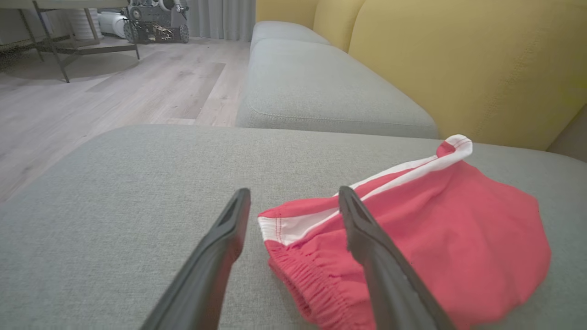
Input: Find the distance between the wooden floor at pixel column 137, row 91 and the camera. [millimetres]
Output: It's roughly 1375 millimetres from the lens.
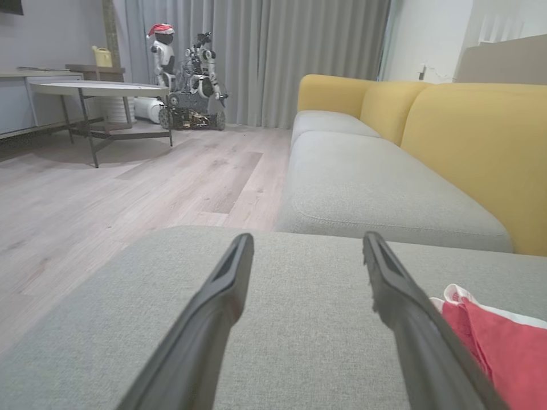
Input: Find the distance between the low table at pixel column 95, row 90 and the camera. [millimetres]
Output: It's roughly 1723 millimetres from the lens.
